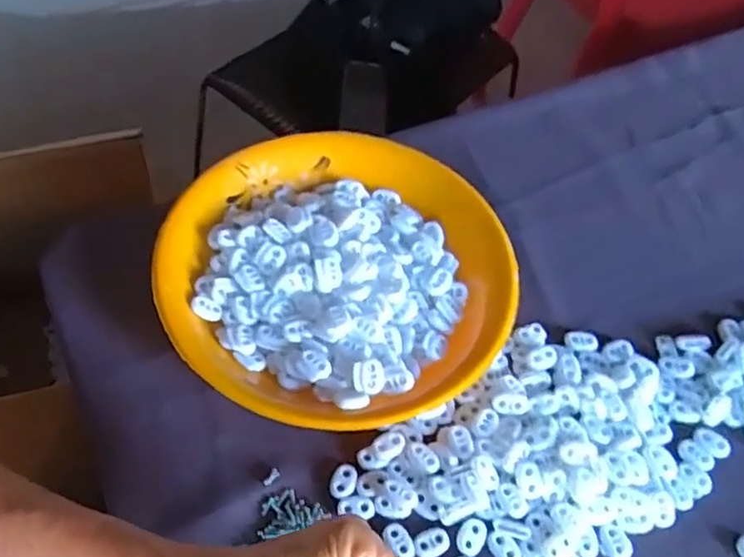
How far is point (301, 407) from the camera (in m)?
0.421
